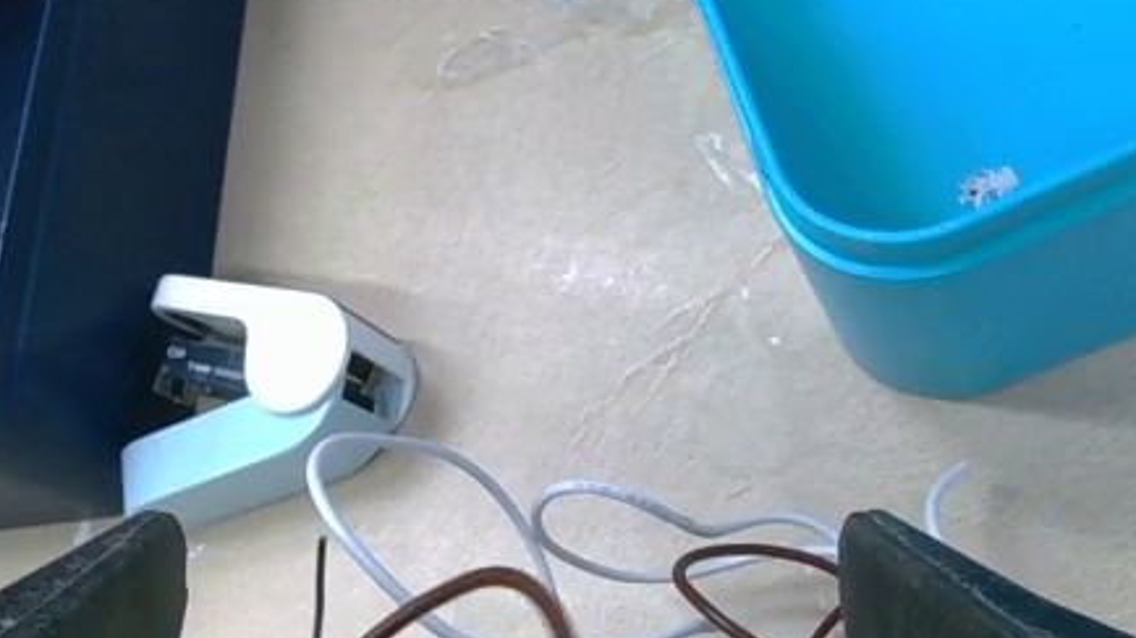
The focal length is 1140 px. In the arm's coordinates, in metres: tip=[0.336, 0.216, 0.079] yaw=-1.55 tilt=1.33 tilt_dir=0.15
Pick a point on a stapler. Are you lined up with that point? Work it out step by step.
Stapler: at (289, 375)
Spot straight below the gripper: (684, 634)
Offset right in the image ≈ -0.070 m
Offset up in the image ≈ 0.053 m
Image right, in the arm's axes = (cos(yaw), sin(yaw)) = (cos(-1.55), sin(-1.55)) = (0.021, -1.000)
Image up, in the arm's axes = (-sin(yaw), cos(yaw)) = (1.000, 0.021)
Move = offset right × image right + offset up × image up = -0.070 × (0.021, -1.000) + 0.053 × (1.000, 0.021) = (0.052, 0.071) m
New position = tip + move = (0.336, 0.216) + (0.052, 0.071) = (0.388, 0.287) m
Distance to move = √(0.052² + 0.071²) = 0.088 m
Lined up (within 0.02 m)? 0.088 ≥ 0.02, so no
